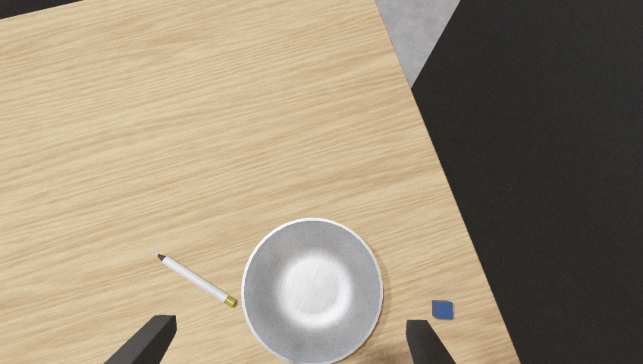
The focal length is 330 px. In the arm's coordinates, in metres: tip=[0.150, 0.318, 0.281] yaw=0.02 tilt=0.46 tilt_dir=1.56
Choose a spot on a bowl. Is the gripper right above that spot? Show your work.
Bowl: at (312, 291)
Spot straight below the gripper: (307, 279)
Offset right in the image ≈ 0.006 m
Offset up in the image ≈ -0.014 m
Image right, in the arm's axes = (cos(yaw), sin(yaw)) = (cos(0.02), sin(0.02)) = (1.000, 0.020)
Image up, in the arm's axes = (-sin(yaw), cos(yaw)) = (-0.020, 1.000)
Move = offset right × image right + offset up × image up = 0.006 × (1.000, 0.020) + (-0.014) × (-0.020, 1.000) = (0.006, -0.014) m
Goal = tip + move = (0.150, 0.318) + (0.006, -0.014) = (0.156, 0.304) m
Distance to move = √(0.006² + (-0.014)²) = 0.015 m
Lined up (within 0.02 m)? 0.015 < 0.02, so yes
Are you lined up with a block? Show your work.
Block: at (442, 309)
Spot straight below the gripper: (307, 279)
Offset right in the image ≈ 0.156 m
Offset up in the image ≈ -0.030 m
Image right, in the arm's axes = (cos(yaw), sin(yaw)) = (cos(0.02), sin(0.02)) = (1.000, 0.020)
Image up, in the arm's axes = (-sin(yaw), cos(yaw)) = (-0.020, 1.000)
Move = offset right × image right + offset up × image up = 0.156 × (1.000, 0.020) + (-0.030) × (-0.020, 1.000) = (0.157, -0.027) m
Goal = tip + move = (0.150, 0.318) + (0.157, -0.027) = (0.307, 0.291) m
Distance to move = √(0.157² + (-0.027)²) = 0.159 m
Lined up (within 0.02 m)? 0.159 ≥ 0.02, so no
